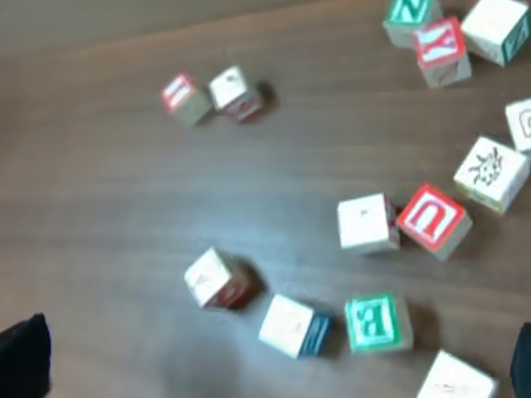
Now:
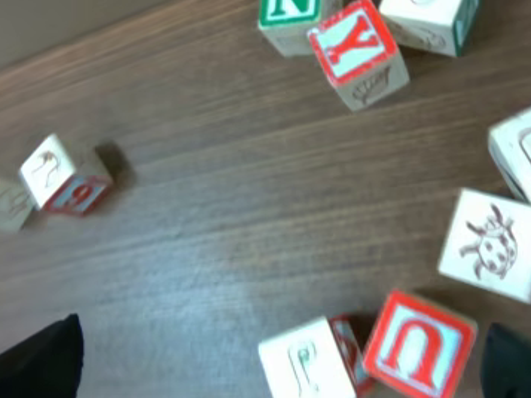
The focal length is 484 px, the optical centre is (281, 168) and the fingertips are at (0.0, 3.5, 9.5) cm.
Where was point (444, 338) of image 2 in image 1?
[446, 212]
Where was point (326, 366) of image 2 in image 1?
[375, 219]
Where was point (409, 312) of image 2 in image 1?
[431, 196]
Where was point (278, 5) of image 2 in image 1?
[400, 12]
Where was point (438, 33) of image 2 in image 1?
[493, 48]
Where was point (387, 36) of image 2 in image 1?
[460, 43]
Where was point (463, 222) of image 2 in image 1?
[475, 154]
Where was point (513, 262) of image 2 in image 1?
[496, 178]
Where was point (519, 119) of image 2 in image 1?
[523, 103]
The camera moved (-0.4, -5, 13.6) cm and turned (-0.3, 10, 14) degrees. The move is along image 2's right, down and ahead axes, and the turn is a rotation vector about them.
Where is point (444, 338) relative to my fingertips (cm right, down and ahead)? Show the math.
In image 1: (446, 212)
Lens distortion: small
With the camera's turn undone = (446, 212) rotated by (0.3, -10, -14) degrees = (362, 178)
Parallax in y = 178 − 338 = -160 px
Pixels from centre = 178 − 168 = 10 px
Depth = (focal length × move down − pixels from centre × move ahead) / parallax = (484 × (-5) − 10 × 13.6) / (-160) = (-2420 − 136) / (-160) = -2556 / (-160) = 16.0 cm
Right of the camera = (x − centre x) × depth / focal length = (444 − 281) × 16.0 / 484 = 5.4 cm
Down from the camera = (y − centre y) × depth / focal length = (338 − 168) × 16.0 / 484 = 5.6 cm
Offset = (right, down, depth) − fingertips = (5.4, 5.6, 16.0) − (0.0, 3.5, 9.5) = (5.4, 2.1, 6.5) cm
Between the fingers? no
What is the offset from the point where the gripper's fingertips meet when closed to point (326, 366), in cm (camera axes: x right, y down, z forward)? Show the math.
In image 1: (375, 219)
Lens distortion: small
With the camera's turn undone = (375, 219) rotated by (0.3, -10, -14) degrees = (299, 202)
Parallax in y = 202 − 366 = -164 px
Pixels from centre = 202 − 168 = 34 px
Depth = (focal length × move down − pixels from centre × move ahead) / parallax = (484 × (-5) − 34 × 13.6) / (-164) = (-2420 − 462.4) / (-164) = -2882.4 / (-164) = 17.6 cm
Right of the camera = (x − centre x) × depth / focal length = (326 − 281) × 17.6 / 484 = 1.6 cm
Down from the camera = (y − centre y) × depth / focal length = (366 − 168) × 17.6 / 484 = 7.2 cm
Offset = (right, down, depth) − fingertips = (1.6, 7.2, 17.6) − (0.0, 3.5, 9.5) = (1.6, 3.7, 8.1) cm
Between the fingers? no
